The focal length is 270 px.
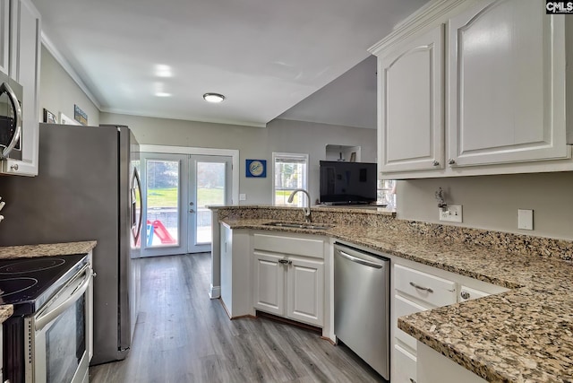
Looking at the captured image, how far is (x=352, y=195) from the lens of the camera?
5.91 m

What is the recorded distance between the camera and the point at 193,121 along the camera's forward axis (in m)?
5.13

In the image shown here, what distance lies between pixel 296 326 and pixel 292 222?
3.22ft

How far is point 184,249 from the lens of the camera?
5.12m

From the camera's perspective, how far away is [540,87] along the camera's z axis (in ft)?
3.90

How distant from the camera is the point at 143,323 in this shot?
248 cm

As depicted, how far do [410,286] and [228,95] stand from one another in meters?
3.37

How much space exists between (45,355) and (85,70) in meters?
3.10

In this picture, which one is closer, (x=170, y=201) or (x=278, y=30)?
(x=278, y=30)

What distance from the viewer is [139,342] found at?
2.18 metres

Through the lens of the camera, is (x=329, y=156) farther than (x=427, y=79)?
Yes

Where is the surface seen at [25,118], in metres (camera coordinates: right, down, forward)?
(-1.44, -0.40, 1.51)

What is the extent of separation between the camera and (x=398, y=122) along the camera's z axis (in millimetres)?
1900

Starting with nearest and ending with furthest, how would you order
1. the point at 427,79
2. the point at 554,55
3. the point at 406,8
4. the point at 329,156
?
the point at 554,55 → the point at 427,79 → the point at 406,8 → the point at 329,156

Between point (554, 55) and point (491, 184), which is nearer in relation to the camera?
point (554, 55)

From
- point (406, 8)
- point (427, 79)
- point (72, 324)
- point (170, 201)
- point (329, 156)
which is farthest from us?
point (329, 156)

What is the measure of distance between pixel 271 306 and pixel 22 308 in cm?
180

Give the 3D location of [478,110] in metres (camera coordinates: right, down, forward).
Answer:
(1.00, -0.42, 1.43)

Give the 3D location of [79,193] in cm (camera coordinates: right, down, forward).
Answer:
(-140, 1, 185)

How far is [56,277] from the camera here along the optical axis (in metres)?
1.21

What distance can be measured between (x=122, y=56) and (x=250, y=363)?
3005 mm

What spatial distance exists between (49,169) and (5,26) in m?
0.81

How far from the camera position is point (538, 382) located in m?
0.47
